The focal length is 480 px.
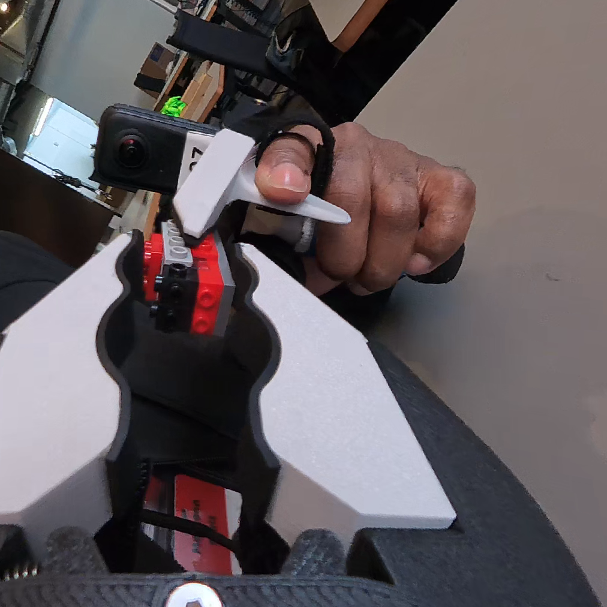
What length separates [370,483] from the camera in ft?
0.24

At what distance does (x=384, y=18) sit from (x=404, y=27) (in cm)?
5.1

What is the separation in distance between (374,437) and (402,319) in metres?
0.23

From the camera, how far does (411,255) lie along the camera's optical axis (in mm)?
231

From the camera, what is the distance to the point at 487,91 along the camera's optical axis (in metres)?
0.34

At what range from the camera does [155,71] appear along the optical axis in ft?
15.19

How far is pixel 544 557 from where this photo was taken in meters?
0.07

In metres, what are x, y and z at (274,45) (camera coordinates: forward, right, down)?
(1.246, -0.088, -0.675)

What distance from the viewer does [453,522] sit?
0.07m

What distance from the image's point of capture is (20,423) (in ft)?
0.22

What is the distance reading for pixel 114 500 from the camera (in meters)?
0.07

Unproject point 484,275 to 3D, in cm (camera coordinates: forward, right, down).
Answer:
(27.8, 8.8, -1.6)

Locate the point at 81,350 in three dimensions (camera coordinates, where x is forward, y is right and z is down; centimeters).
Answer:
(8.3, -4.1, 0.9)

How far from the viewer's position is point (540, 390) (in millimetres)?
230
